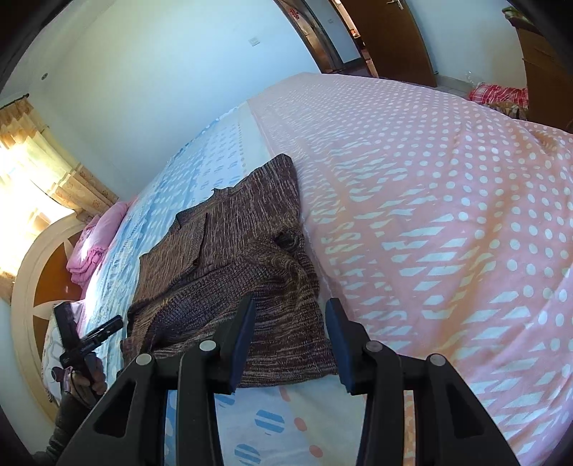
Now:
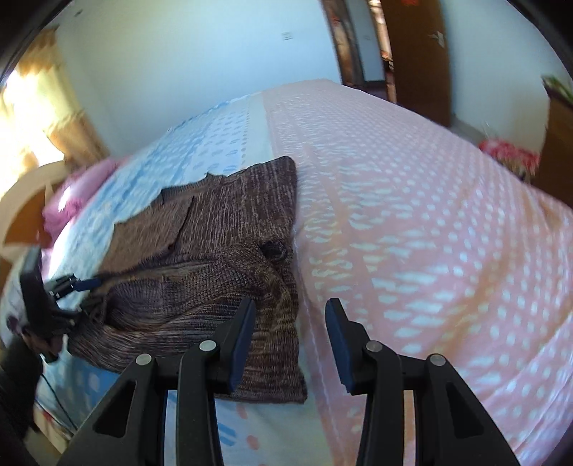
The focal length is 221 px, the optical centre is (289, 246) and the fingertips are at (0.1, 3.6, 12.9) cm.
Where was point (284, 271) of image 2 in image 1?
[299, 255]
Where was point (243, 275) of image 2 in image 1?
[264, 269]
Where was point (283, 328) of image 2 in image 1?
[305, 304]
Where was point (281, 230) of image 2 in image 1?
[289, 220]
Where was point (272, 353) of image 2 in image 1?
[300, 329]
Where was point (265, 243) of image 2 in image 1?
[278, 235]
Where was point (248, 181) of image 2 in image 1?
[252, 185]
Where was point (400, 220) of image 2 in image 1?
[397, 183]
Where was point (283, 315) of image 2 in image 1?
[303, 292]
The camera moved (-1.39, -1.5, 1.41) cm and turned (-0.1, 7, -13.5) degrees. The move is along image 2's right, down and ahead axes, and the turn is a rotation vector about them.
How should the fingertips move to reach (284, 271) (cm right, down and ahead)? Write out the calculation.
Same point in image 1: (299, 255)
Lens distortion: small
Without the rotation = (299, 255) rotated by (0.1, -7, 13.5) degrees = (270, 254)
Disparity in y = 254 - 271 = -17 px
Pixels from centre = 254 - 246 = 8 px
Depth = (focal length * move down - pixels from centre * move ahead) / disparity = (221 * (-1.5) - 8 * 1.41) / (-17) = (-331.5 - 11.28) / (-17) = -342.78 / (-17) = 20.2 cm
Right of the camera = (x - centre x) * depth / focal length = (284 - 289) * 20.2 / 221 = -0.5 cm
Down from the camera = (y - centre y) * depth / focal length = (271 - 246) * 20.2 / 221 = 2.3 cm
Offset = (right, down, depth) - fingertips = (-0.5, 2.3, 20.2) - (0.1, 3.6, 12.9) = (-0.6, -1.3, 7.3) cm
Between the fingers? no
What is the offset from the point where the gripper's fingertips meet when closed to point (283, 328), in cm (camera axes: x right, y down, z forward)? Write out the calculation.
Same point in image 1: (305, 304)
Lens distortion: too large to triangulate
Estimated depth ~ 14.8 cm
Right of the camera ~ -0.4 cm
Down from the camera ~ 5.8 cm
Offset = (right, down, depth) - fingertips = (-0.4, 5.8, 14.8) - (0.1, 3.6, 12.9) = (-0.5, 2.2, 1.9) cm
Between the fingers? no
